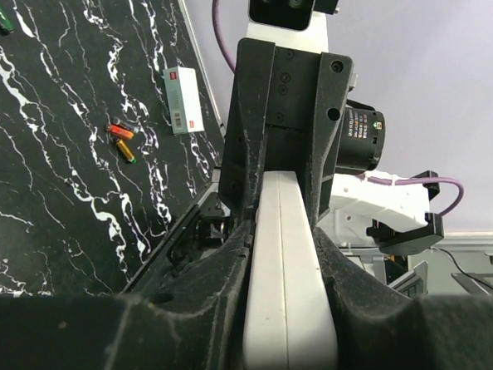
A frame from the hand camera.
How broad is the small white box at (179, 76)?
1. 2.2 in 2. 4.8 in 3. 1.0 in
1
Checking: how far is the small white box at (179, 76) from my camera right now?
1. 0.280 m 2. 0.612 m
2
